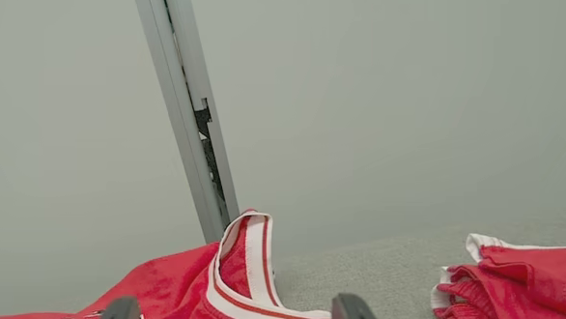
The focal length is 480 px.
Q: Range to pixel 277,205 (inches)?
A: The depth is 29.8in.
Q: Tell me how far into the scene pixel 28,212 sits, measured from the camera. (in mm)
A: I'd say 717mm.
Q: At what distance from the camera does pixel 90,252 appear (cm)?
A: Estimated at 74.0cm.
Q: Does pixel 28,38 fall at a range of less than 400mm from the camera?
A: no
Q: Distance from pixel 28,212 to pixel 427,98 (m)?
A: Around 0.625m.
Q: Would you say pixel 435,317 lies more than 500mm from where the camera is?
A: no
